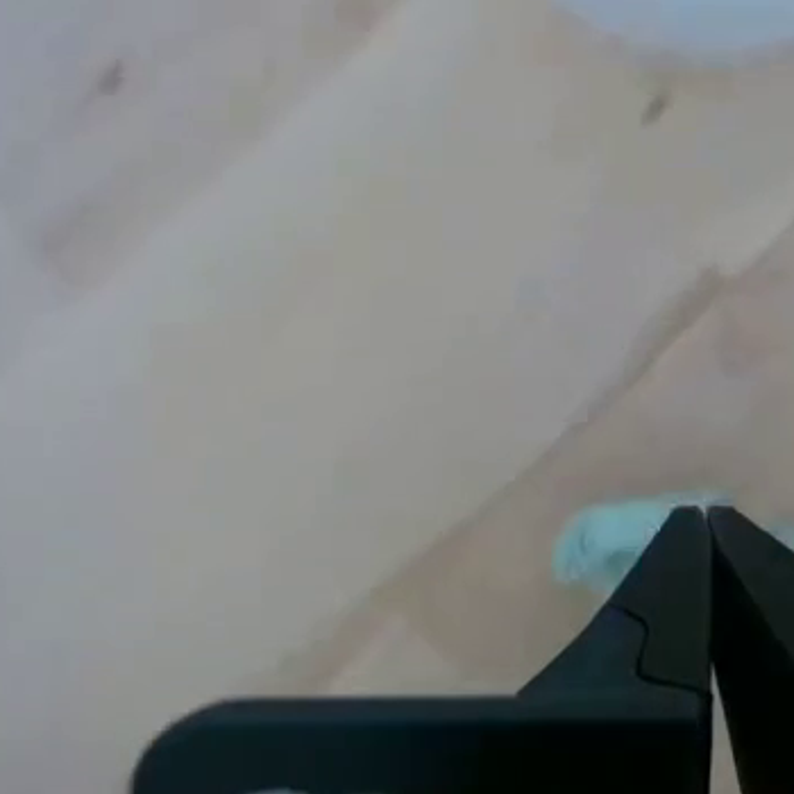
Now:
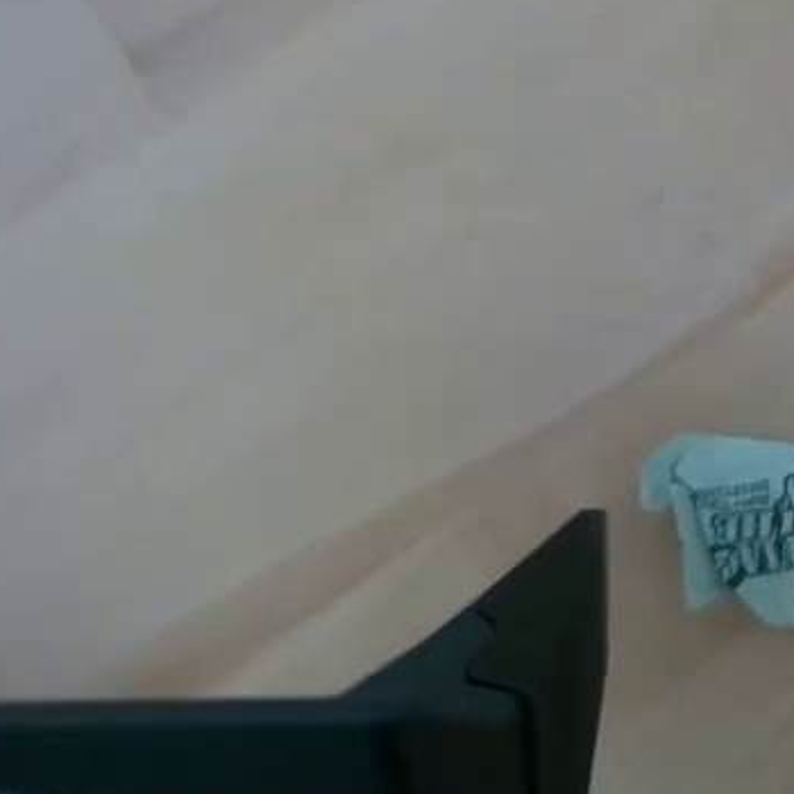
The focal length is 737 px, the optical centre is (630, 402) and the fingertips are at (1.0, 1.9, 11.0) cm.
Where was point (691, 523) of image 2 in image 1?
[608, 585]
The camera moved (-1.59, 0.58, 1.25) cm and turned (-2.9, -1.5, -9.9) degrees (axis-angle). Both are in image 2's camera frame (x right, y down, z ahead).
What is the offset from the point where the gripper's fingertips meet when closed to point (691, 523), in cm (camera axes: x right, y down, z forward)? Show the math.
Match in image 1: (608, 585)
Lens distortion: small
With the camera's turn undone = (608, 585) rotated by (2.9, 1.5, 9.9) degrees = (600, 541)
Shift in x = 600 - 691 = -91 px
Pixels from centre = 600 - 630 = -30 px
Depth = (focal length · move right - pixels from centre · move ahead) / shift = (737 · (-1.59) - (-30) · 1.25) / (-91) = (-1171.83 - (-37.5)) / (-91) = -1134.33 / (-91) = 12.5 cm
Right of the camera = (x - centre x) · depth / focal length = (691 - 630) · 12.5 / 737 = 1.0 cm
Down from the camera = (y - centre y) · depth / focal length = (523 - 402) · 12.5 / 737 = 2.1 cm
From the fingertips = (right, down, depth) - fingertips = (1.0, 2.1, 12.5) - (1.0, 1.9, 11.0) = (0.0, 0.2, 1.5) cm
Between the fingers? maybe
